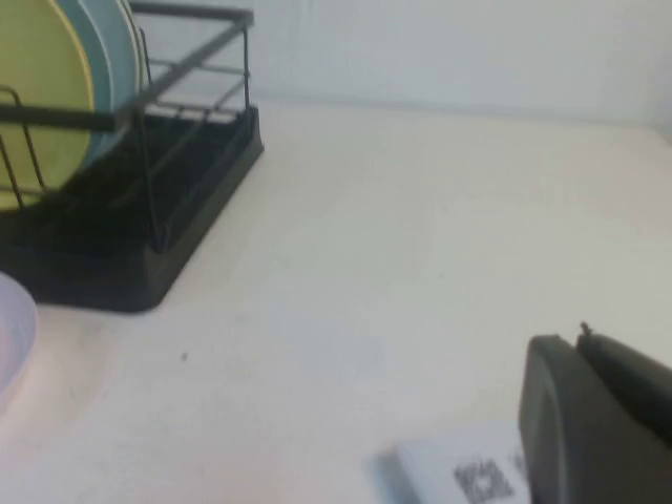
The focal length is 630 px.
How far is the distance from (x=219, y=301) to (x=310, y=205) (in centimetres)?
15.4

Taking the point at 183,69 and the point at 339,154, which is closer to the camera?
the point at 183,69

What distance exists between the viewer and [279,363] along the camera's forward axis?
351 mm

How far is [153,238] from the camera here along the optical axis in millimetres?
385

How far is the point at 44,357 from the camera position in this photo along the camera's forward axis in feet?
1.141

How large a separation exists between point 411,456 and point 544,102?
566 millimetres

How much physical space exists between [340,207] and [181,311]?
0.602 ft

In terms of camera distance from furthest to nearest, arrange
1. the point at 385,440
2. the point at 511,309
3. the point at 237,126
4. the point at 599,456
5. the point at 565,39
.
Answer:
the point at 565,39 → the point at 237,126 → the point at 511,309 → the point at 385,440 → the point at 599,456

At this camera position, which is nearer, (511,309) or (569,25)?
(511,309)

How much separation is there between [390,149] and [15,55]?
344mm

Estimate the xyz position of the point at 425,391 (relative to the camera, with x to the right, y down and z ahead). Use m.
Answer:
(0.052, 0.070, 0.338)

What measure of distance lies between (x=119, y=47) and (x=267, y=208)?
16.0 centimetres

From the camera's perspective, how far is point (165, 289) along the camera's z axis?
1.313 ft

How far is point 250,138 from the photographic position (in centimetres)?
57.9

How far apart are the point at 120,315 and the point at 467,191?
0.320 m

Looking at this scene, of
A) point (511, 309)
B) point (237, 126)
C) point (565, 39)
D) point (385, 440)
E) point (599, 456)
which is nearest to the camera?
point (599, 456)

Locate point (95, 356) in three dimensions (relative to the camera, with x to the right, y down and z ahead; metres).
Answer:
(-0.128, 0.054, 0.351)

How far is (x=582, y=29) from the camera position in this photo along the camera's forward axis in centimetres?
69.4

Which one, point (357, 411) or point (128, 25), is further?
point (128, 25)

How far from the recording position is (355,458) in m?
0.296

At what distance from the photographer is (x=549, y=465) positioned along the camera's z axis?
10.0cm

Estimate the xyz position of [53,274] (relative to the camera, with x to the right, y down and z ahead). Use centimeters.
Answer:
(-16.4, 0.9, 38.3)

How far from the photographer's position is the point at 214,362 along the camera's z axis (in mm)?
350
